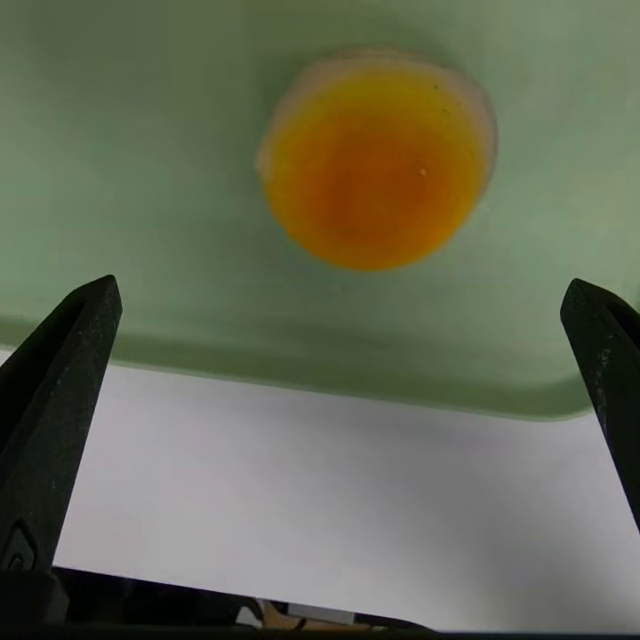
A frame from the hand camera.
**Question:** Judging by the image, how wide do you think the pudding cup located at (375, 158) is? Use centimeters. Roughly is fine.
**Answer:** 6 cm

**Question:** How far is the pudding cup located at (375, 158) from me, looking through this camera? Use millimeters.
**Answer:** 139 mm

